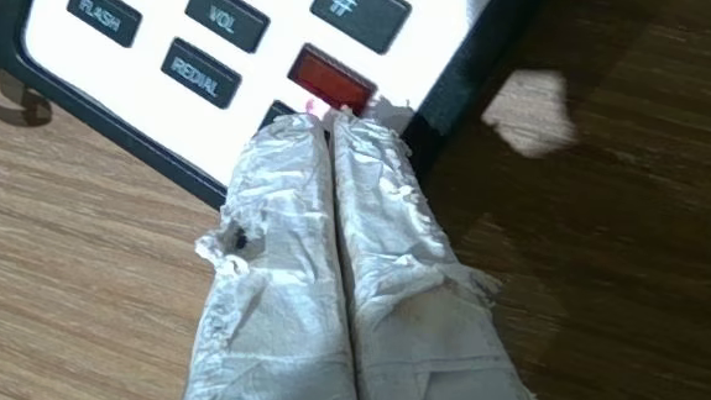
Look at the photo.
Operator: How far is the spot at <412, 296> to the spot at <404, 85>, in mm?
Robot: They're about 45mm apart.
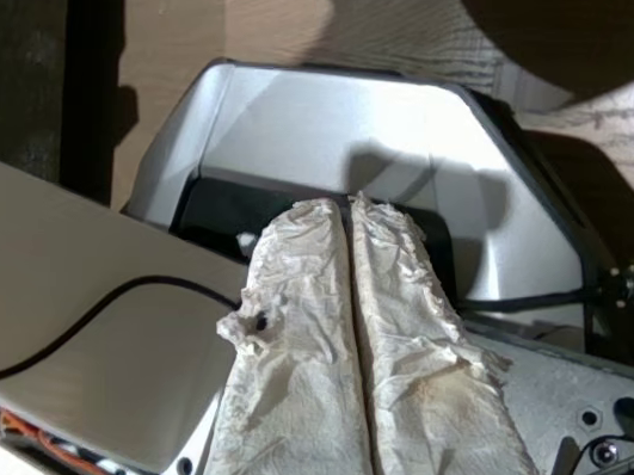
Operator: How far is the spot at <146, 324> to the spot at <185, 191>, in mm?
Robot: They're about 328mm apart.
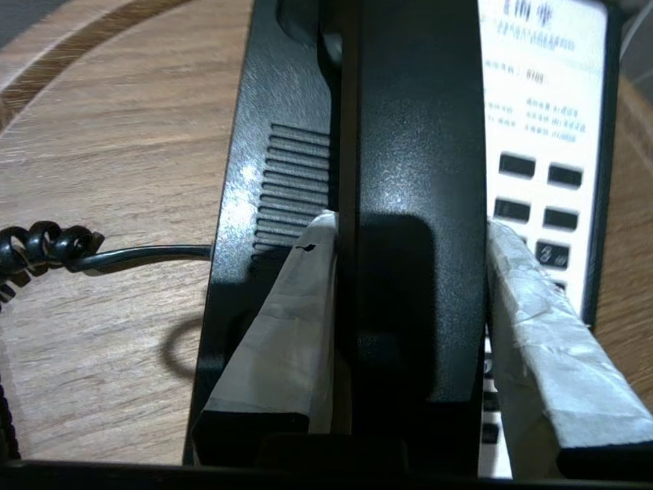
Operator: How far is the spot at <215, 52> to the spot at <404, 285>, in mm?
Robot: They're about 164mm apart.
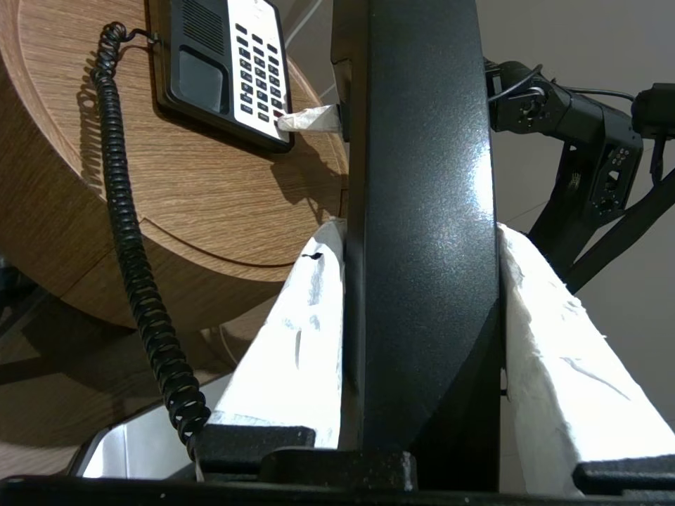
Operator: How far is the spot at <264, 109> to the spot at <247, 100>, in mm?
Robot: They're about 22mm apart.
